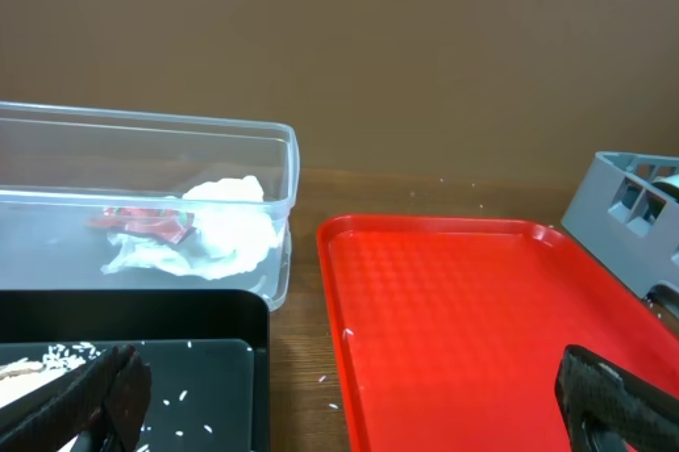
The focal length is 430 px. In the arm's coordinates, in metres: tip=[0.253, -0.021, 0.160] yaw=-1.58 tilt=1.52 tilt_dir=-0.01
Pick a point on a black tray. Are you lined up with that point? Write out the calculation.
Black tray: pixel (221, 360)
Going straight down, the gripper lands: below the picture
Offset right in the picture ≈ -0.072 m
Offset up in the picture ≈ 0.147 m
Picture right, in the arm's axes = (cos(yaw), sin(yaw)) = (cos(-1.58), sin(-1.58)) = (-0.009, -1.000)
Picture up, in the arm's axes = (-sin(yaw), cos(yaw)) = (1.000, -0.009)
Move = offset right × picture right + offset up × picture up = -0.072 × (-0.009, -1.000) + 0.147 × (1.000, -0.009) = (0.148, 0.071) m
New position = tip + move = (0.253, -0.021) + (0.148, 0.071) = (0.401, 0.050) m
Distance to move = √(0.148² + 0.071²) = 0.164 m
Lined up (within 0.02 m)? 0.164 ≥ 0.02, so no
